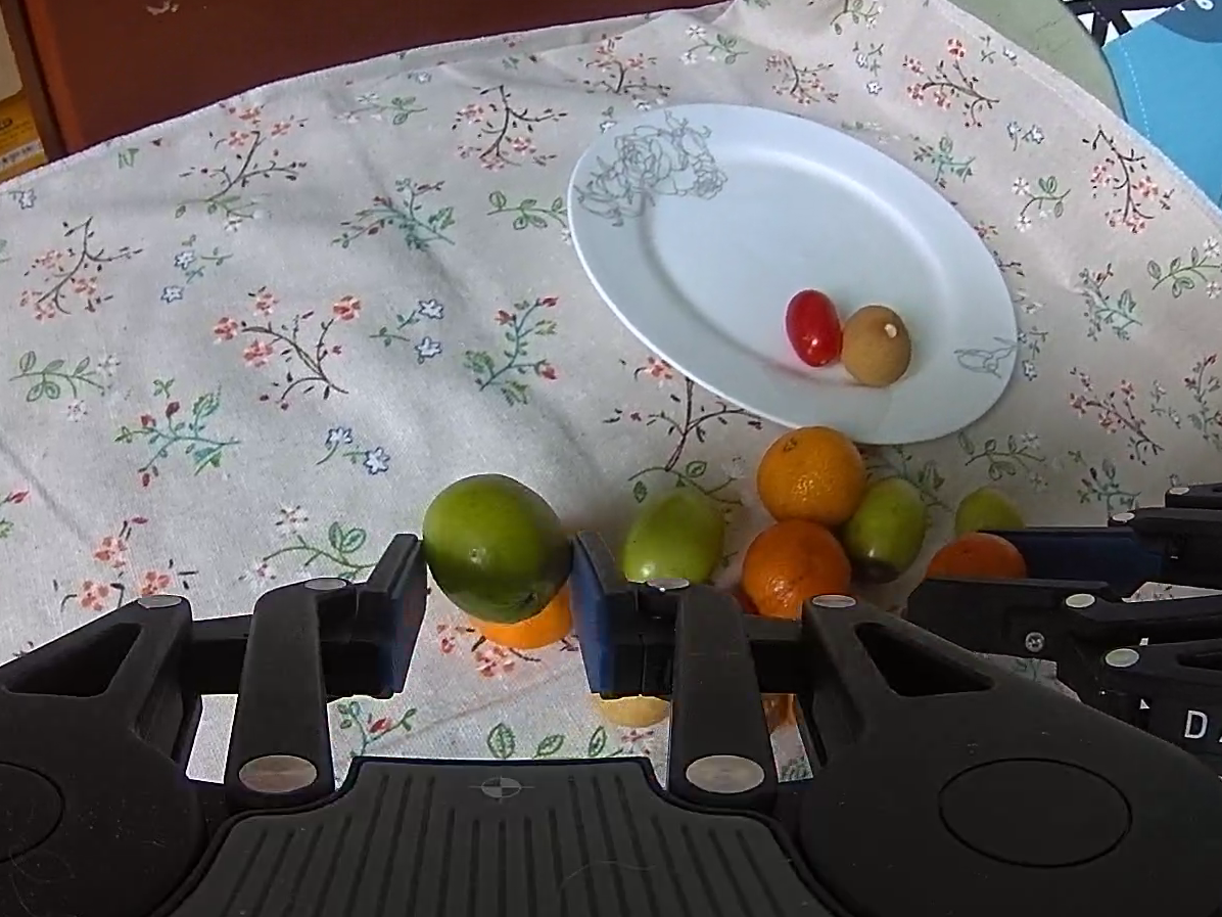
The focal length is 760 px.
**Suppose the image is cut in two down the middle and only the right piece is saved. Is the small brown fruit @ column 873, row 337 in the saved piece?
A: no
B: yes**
B

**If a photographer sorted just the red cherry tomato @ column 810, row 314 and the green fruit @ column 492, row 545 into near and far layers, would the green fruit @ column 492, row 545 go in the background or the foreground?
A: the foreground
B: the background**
A

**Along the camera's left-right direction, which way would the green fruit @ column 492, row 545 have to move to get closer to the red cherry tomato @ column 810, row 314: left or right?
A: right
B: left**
A

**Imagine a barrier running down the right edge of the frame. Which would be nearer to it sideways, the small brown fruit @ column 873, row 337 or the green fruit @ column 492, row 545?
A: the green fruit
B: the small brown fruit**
B

